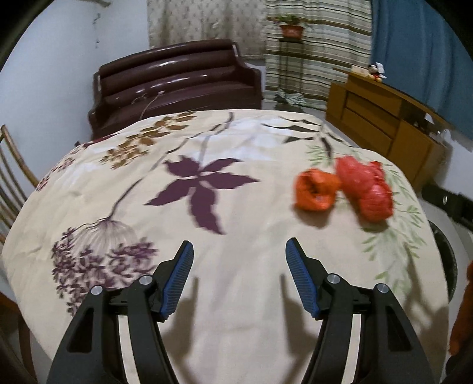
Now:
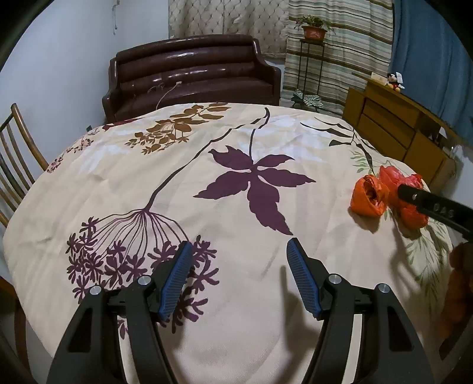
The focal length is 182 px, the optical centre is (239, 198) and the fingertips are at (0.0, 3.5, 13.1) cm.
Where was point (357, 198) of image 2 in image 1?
[297, 193]
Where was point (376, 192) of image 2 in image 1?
[317, 186]
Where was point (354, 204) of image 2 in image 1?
[297, 200]
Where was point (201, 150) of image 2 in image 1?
[158, 162]
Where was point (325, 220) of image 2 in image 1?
[262, 219]
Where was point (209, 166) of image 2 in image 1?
[161, 176]
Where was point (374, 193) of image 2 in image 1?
[315, 187]
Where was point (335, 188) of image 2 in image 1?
[281, 185]
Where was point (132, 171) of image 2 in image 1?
[102, 185]
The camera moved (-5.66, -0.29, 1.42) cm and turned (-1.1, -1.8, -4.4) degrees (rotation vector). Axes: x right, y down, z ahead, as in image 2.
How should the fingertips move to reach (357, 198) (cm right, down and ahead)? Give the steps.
Same point in image 1: (297, 193)
Lens distortion: too large to triangulate
Estimated depth: about 15.5 cm
Right of the camera: about 11.9 cm
Down from the camera: about 0.0 cm
Offset = (right, down, depth) - fingertips = (11.9, 0.0, 15.5) - (0.0, 3.5, 13.1) = (11.9, -3.5, 2.4) cm
Between the fingers? no
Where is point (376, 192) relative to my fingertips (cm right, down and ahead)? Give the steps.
Same point in image 1: (317, 186)
Lens distortion: too large to triangulate
Estimated depth: about 14.2 cm
Right of the camera: about 13.6 cm
Down from the camera: about -0.6 cm
Offset = (right, down, depth) - fingertips = (13.6, -0.6, 14.2) - (0.0, 3.5, 13.1) = (13.6, -4.1, 1.1) cm
Between the fingers? no
